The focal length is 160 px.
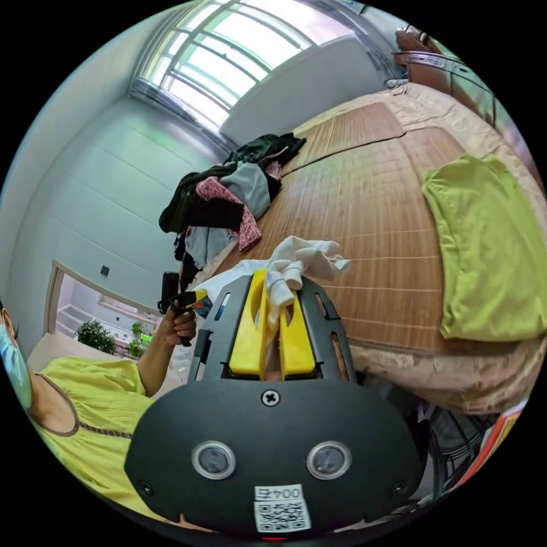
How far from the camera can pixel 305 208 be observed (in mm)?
565

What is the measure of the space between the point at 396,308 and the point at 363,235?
201 millimetres

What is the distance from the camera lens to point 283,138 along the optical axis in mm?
871

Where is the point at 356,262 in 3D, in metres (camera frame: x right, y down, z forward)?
(0.192, -0.039, 0.348)

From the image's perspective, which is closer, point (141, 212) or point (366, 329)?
point (366, 329)

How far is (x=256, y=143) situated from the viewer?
2.780 ft

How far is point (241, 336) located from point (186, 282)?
1.217 m

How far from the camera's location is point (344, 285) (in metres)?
0.347

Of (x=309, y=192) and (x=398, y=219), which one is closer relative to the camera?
(x=398, y=219)

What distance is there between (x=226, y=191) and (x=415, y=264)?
85.9 centimetres

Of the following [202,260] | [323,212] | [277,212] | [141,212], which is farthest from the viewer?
[141,212]

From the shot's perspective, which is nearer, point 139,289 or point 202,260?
point 202,260

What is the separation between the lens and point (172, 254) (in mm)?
1935

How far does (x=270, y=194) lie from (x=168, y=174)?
216.9cm

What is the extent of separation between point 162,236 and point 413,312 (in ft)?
8.192

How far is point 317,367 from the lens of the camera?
0.063 meters

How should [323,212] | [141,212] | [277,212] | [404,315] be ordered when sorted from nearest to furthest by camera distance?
[404,315] → [323,212] → [277,212] → [141,212]

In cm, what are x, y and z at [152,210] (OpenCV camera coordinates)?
(-168.5, -93.9, 169.2)

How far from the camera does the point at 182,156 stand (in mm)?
1842

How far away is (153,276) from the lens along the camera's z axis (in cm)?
177.3

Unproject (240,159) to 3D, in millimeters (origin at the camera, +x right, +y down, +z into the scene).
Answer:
(-228, -767, 842)

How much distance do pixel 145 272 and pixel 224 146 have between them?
2364 mm

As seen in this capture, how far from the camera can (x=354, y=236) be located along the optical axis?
14.91 inches
